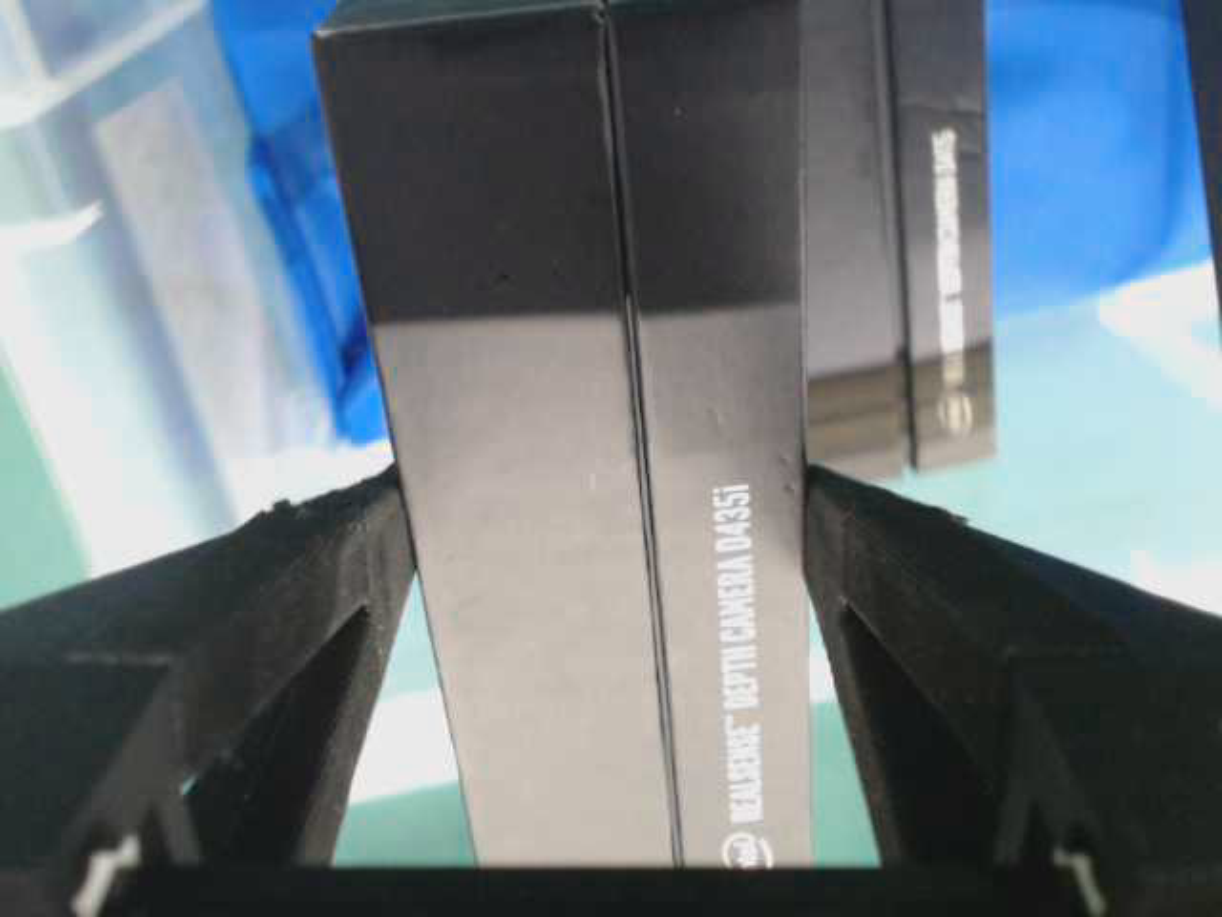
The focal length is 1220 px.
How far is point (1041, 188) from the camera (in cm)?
36.7
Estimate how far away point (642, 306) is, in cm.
14.0
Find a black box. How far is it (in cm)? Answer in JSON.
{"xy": [468, 115], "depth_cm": 12.9}
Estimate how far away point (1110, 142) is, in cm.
36.2
